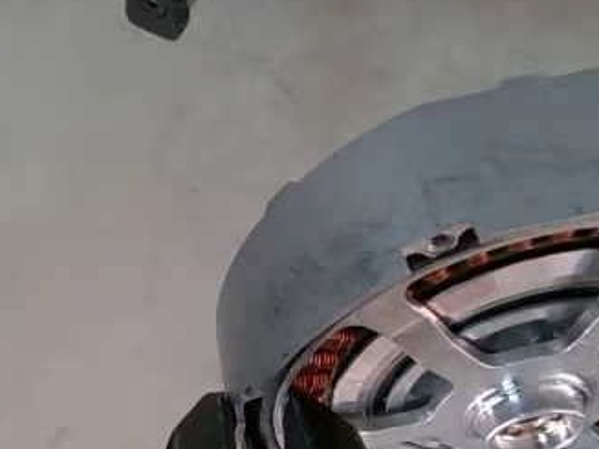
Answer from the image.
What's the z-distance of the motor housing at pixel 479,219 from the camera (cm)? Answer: ~8.1 cm
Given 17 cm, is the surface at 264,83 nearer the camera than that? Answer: No
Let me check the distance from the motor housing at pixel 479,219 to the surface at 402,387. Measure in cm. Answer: ~3.5 cm
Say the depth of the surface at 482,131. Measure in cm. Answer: ~8.8 cm
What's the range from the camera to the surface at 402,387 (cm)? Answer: ~10.7 cm
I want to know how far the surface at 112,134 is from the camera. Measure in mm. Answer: ~233 mm
